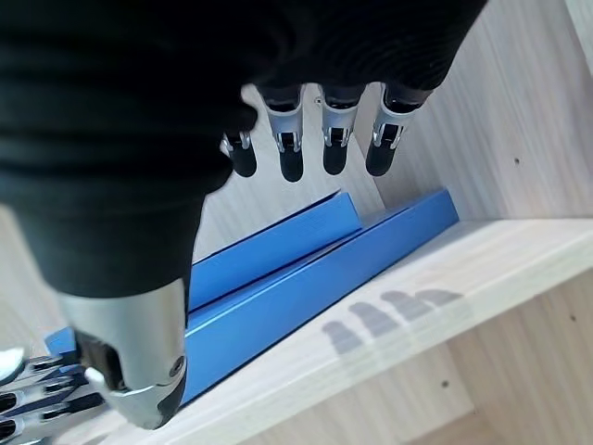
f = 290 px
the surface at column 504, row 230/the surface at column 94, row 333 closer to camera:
The surface at column 94, row 333
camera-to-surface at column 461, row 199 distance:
28 cm
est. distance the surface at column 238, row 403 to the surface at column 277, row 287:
8 cm
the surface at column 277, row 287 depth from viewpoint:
23 cm
